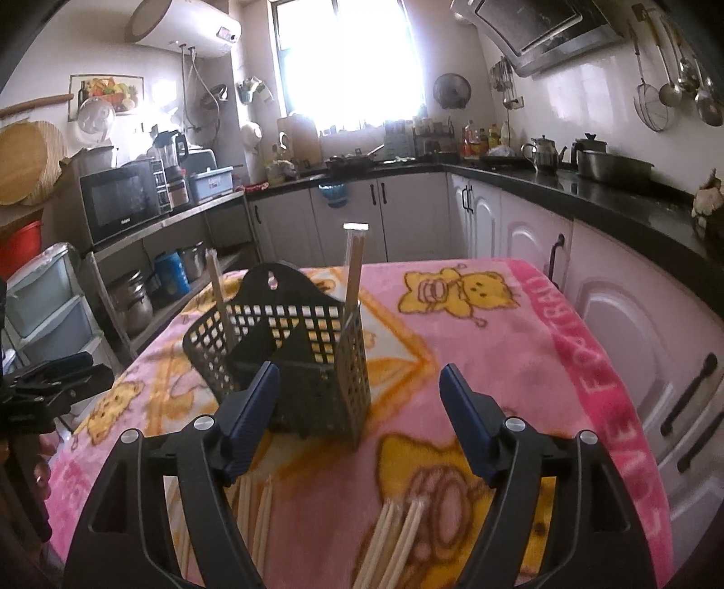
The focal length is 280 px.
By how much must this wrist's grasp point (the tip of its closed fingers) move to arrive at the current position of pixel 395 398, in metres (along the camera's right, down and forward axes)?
(0.039, 0.075, 0.164)

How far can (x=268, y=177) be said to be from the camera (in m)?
1.99

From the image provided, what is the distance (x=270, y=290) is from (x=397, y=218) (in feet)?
4.84

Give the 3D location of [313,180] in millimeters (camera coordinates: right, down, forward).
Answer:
(-282, -710, 1567)

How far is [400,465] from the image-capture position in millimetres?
218

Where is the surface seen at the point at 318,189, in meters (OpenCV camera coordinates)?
(-0.249, -0.657, 1.584)

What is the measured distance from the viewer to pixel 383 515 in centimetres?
17.5

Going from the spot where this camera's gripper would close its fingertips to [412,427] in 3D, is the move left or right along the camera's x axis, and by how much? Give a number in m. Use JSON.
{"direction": "right", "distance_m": 0.052}

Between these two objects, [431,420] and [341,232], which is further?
[341,232]

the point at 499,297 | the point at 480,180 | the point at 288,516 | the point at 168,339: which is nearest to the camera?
the point at 288,516

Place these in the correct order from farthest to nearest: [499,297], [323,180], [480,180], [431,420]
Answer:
[323,180]
[480,180]
[499,297]
[431,420]

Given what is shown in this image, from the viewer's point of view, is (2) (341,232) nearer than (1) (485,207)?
No

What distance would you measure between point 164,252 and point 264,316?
142.2 centimetres

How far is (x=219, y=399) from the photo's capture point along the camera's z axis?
0.918ft

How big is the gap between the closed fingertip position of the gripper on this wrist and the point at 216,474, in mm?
84

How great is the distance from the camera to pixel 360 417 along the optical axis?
256 millimetres

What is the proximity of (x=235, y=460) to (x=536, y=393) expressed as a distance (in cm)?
30.5

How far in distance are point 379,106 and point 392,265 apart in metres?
1.87

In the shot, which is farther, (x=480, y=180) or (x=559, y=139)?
(x=559, y=139)

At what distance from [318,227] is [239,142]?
94.3cm

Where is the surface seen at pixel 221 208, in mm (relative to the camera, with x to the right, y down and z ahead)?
(-948, -614, 1673)

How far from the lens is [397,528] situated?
16.3 centimetres

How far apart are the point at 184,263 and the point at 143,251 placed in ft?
1.08

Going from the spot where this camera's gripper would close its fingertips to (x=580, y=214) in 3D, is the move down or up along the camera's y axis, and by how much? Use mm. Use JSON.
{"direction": "up", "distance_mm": 178}

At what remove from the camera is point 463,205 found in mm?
1169

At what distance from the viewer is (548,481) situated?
15.9cm

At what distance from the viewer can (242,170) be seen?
173.5 cm
